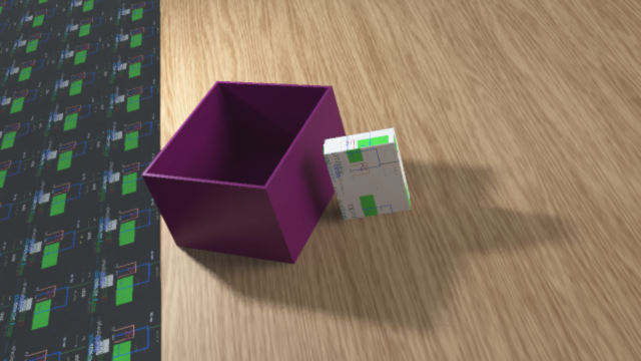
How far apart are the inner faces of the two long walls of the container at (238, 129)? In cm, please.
16.1 cm.
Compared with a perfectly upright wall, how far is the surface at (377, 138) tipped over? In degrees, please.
90°.
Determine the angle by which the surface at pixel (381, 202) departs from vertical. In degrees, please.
0°.
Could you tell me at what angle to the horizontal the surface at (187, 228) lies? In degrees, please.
90°.
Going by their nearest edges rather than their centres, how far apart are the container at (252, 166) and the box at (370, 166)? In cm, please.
2.2 cm.
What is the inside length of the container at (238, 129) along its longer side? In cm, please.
18.0 cm.
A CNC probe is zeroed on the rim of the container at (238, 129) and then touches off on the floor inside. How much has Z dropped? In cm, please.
11.5 cm.
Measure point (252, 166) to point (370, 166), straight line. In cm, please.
22.9 cm.
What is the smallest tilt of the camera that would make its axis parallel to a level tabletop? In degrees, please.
39°.
